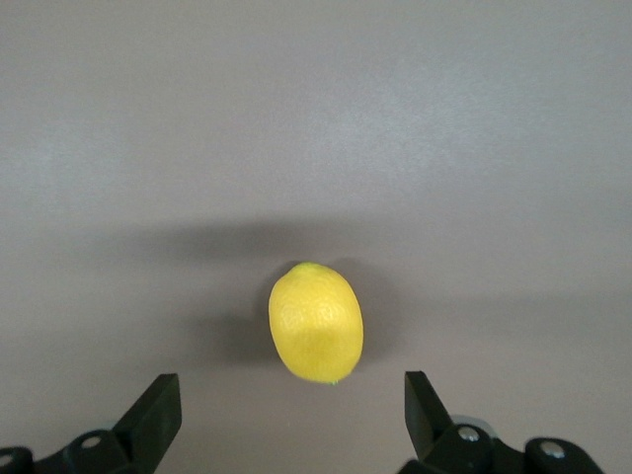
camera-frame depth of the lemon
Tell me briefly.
0.247 meters.
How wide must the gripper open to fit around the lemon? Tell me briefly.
Close to 0.062 meters.
